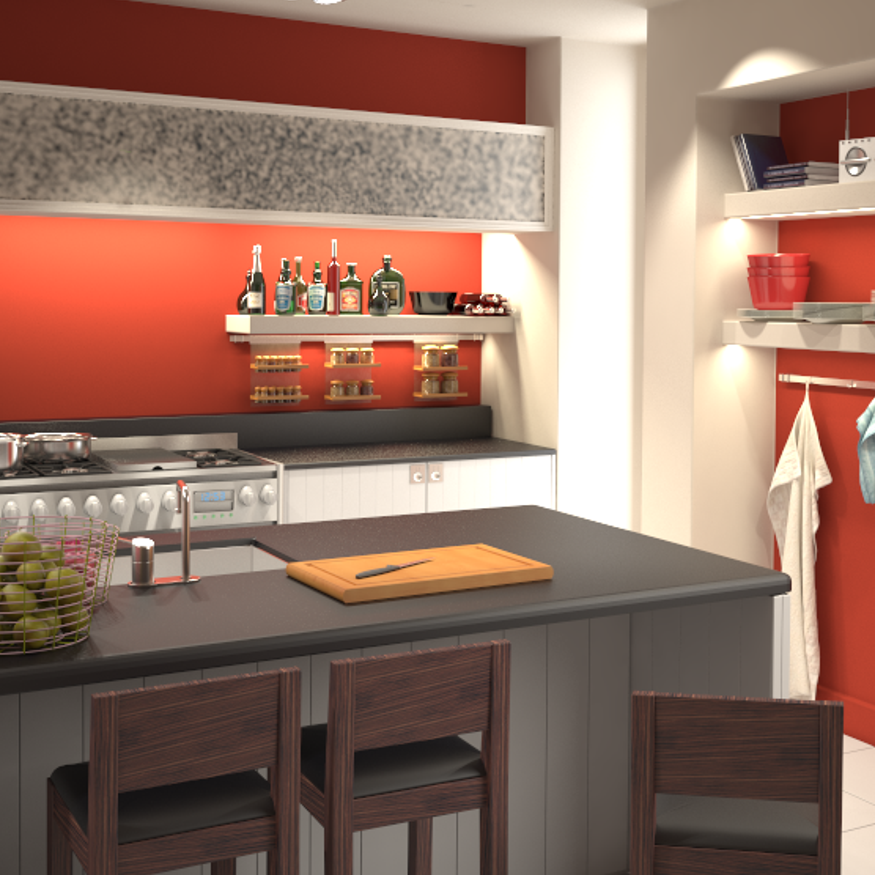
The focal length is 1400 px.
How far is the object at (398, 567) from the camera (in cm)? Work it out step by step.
Opposite edges: (355, 578), (432, 559)
Real size ≈ 19.8 cm
Apparent size = √((432 − 355)² + (578 − 559)²) = 79 px
Distance from the camera = focal length × real size / apparent size = 1400 × 19.8 / 79 = 350.9 cm
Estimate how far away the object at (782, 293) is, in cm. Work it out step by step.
Opposite edges: (747, 281), (808, 283)
Real size ≈ 25.3 cm
Apparent size = √((808 − 747)² + (283 − 281)²) = 61 px
Distance from the camera = focal length × real size / apparent size = 1400 × 25.3 / 61 = 580.7 cm
